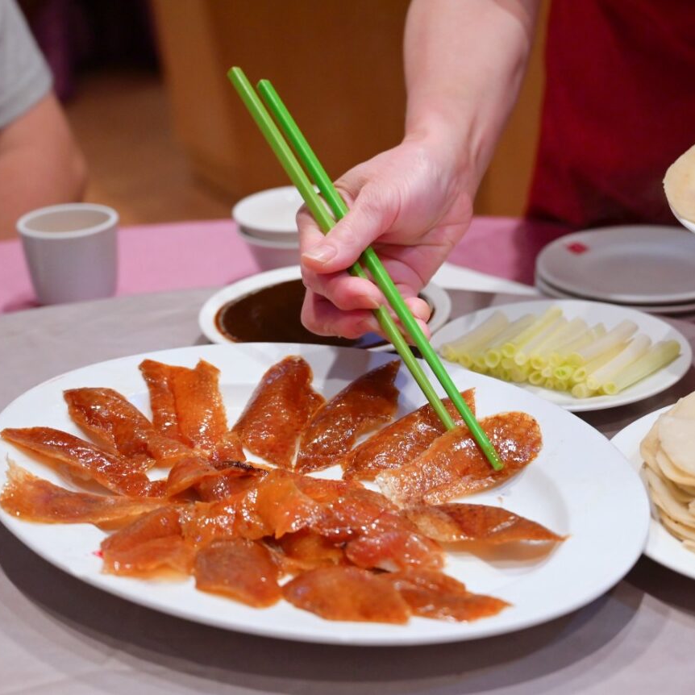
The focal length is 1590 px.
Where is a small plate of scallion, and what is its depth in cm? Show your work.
Pixel: (570, 350)
Edge pixels: (432, 338), (690, 363)
Size in pixels = √((690 - 432)² + (363 - 338)²) = 259 px
Real size ≈ 15.3 cm
Distance from the camera = focal length × real size / size in pixels = 1590 × 15.3 / 259 = 93.9 cm
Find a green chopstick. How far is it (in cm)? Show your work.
Pixel: (368, 254)
Edge pixels: (238, 70), (494, 470)
Size in pixels = √((494 - 238)² + (470 - 70)²) = 475 px
Real size ≈ 25.1 cm
Distance from the camera = focal length × real size / size in pixels = 1590 × 25.1 / 475 = 84.0 cm
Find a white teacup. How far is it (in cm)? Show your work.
Pixel: (72, 251)
Edge pixels: (50, 206), (92, 298)
Size in pixels = √((92 - 50)² + (298 - 206)²) = 101 px
Real size ≈ 6.8 cm
Distance from the camera = focal length × real size / size in pixels = 1590 × 6.8 / 101 = 107.0 cm
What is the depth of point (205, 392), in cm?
87.5
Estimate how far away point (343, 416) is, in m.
0.856
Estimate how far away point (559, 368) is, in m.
0.909
